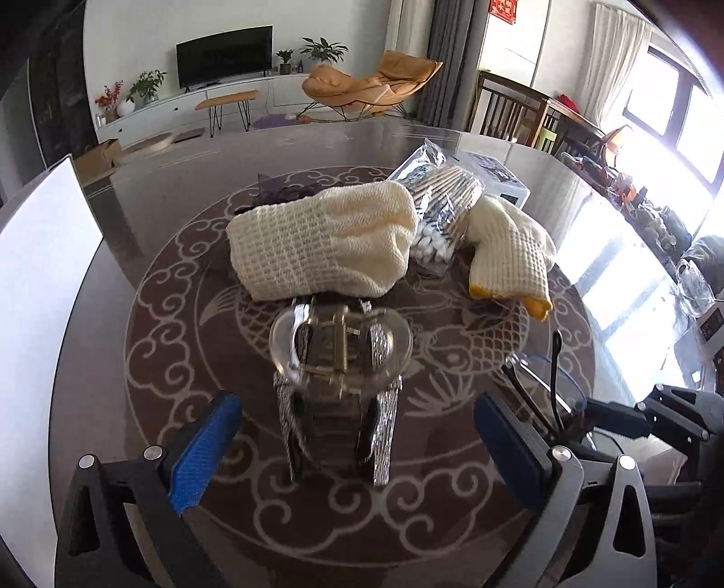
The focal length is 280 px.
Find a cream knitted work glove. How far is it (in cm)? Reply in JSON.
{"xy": [321, 240], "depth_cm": 13.3}
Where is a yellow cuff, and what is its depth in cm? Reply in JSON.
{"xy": [538, 307], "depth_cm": 14.9}
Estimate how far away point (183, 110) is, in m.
1.625
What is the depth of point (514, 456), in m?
0.070
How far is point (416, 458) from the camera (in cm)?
11.6
